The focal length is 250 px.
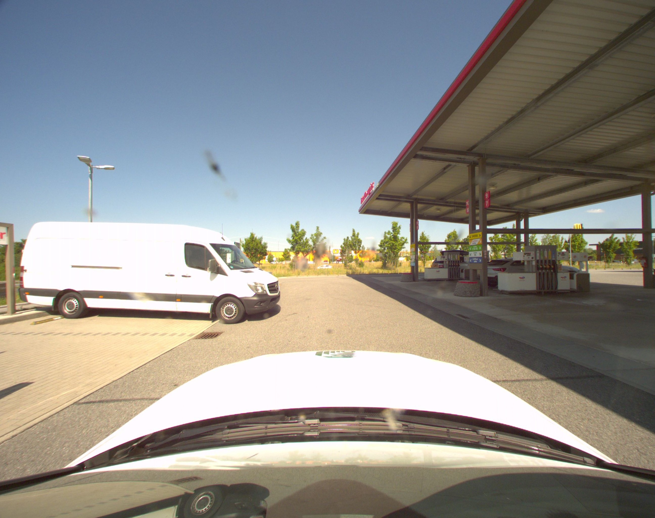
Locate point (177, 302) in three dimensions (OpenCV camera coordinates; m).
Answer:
(-4.03, 1.16, 6.37)

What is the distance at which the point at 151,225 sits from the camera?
6.62 m

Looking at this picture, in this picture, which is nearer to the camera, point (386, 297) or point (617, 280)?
point (386, 297)

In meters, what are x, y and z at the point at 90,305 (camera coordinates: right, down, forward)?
(-6.45, 1.27, 6.54)

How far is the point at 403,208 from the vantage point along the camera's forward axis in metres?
20.9

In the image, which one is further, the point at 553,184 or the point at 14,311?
the point at 553,184

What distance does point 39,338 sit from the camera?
4970mm

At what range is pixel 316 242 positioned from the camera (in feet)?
110

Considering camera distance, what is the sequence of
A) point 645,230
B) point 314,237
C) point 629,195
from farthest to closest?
1. point 314,237
2. point 629,195
3. point 645,230

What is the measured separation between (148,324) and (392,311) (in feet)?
21.5

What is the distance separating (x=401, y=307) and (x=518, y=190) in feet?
40.3

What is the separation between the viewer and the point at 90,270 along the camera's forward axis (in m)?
6.51

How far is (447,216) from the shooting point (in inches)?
893

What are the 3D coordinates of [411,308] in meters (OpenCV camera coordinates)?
(2.48, 1.57, 7.67)

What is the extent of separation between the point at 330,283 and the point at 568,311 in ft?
40.2

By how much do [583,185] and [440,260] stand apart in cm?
795

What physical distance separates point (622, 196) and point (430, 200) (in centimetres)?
940

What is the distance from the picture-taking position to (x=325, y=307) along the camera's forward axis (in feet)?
26.6

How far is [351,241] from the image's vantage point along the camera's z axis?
3918 centimetres

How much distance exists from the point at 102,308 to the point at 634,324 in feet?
42.4

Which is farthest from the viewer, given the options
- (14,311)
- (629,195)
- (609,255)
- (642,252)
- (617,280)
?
(609,255)

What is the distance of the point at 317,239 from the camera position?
34.2m

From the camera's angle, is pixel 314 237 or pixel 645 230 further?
pixel 314 237
